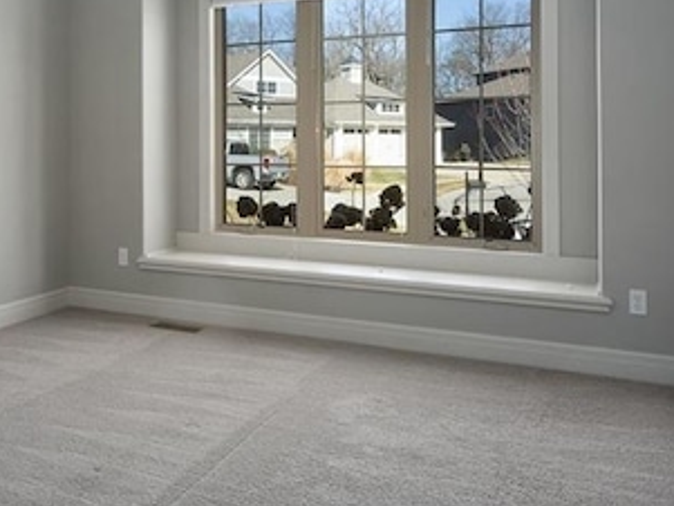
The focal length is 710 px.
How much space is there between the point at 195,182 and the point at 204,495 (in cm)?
279

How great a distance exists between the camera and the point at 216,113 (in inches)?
187

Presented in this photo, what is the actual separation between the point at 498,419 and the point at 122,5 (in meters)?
3.33

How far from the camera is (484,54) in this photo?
13.5ft

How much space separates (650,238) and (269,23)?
262 cm

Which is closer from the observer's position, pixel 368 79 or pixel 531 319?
pixel 531 319

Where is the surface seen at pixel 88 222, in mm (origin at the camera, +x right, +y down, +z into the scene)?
(-1681, -205, 4617)

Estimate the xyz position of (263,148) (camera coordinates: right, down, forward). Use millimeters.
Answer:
(-509, -710, 4711)

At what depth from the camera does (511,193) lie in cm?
417

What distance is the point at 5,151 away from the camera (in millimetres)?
4090

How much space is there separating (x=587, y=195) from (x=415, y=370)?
4.35 ft

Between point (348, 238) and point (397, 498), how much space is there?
2363 millimetres

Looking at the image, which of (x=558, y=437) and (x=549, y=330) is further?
(x=549, y=330)

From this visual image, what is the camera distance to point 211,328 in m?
4.29

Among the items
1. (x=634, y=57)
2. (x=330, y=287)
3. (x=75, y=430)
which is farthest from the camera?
(x=330, y=287)

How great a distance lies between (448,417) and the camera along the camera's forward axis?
305 cm

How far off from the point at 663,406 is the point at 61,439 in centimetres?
247

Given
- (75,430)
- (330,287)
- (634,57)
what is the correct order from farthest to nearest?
1. (330,287)
2. (634,57)
3. (75,430)

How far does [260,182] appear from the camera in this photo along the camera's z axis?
475 cm

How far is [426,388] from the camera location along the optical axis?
3.37 meters

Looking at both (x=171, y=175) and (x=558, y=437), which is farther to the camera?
(x=171, y=175)

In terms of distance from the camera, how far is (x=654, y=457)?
274cm

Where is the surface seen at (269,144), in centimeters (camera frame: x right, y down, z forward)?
(-46, -74, 469)
